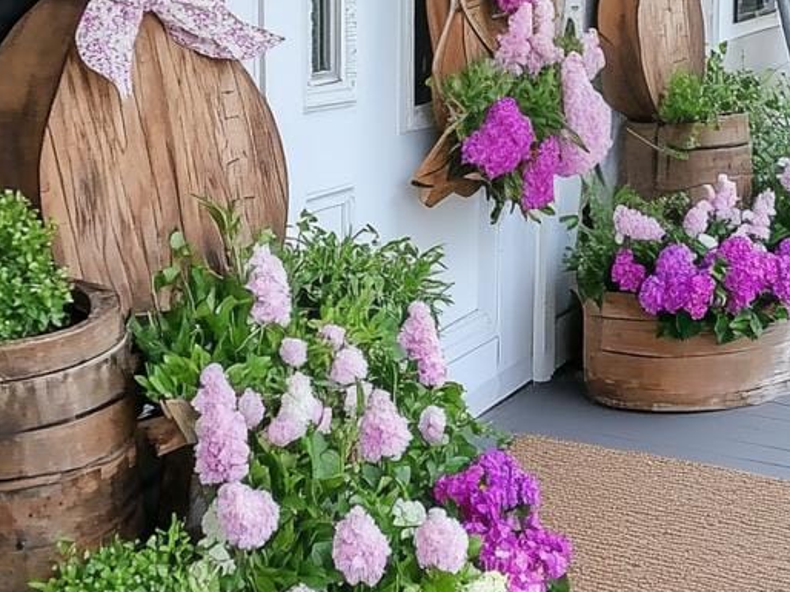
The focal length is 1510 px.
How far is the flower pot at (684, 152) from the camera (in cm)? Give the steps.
Endpoints: (617, 162), (752, 157)
True span ≈ 34.6 cm
Span in the image = √((752 - 617)² + (162 - 157)²) = 135 px
Distance = focal length × true span / span in the image = 1510 × 34.6 / 135 = 387.0 cm
